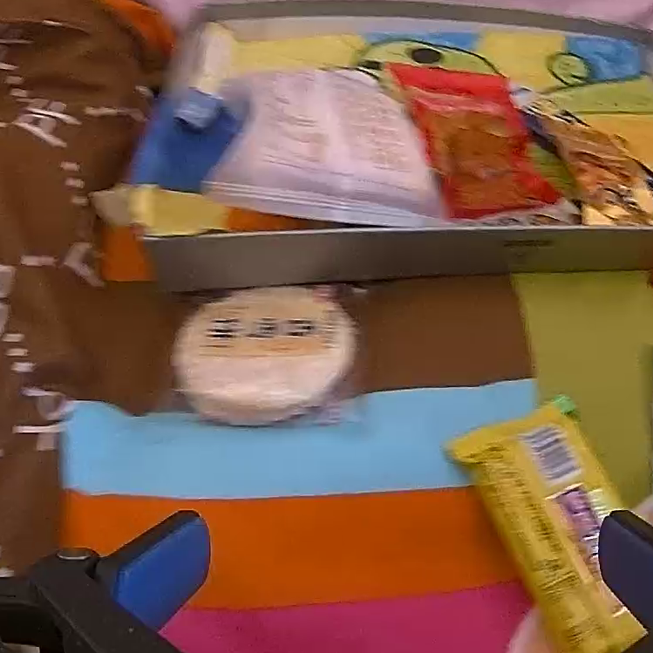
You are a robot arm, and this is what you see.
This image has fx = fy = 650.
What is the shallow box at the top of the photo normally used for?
It is normally used for holding or carrying items.
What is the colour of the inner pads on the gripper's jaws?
The inner pads on the gripper's jaws are blue.
Looking at the round cracker pack seen at <267, 359>, how wide is it, in cm?
7.7 cm
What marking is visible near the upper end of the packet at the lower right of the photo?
A barcode is visible near the upper end of the packet.
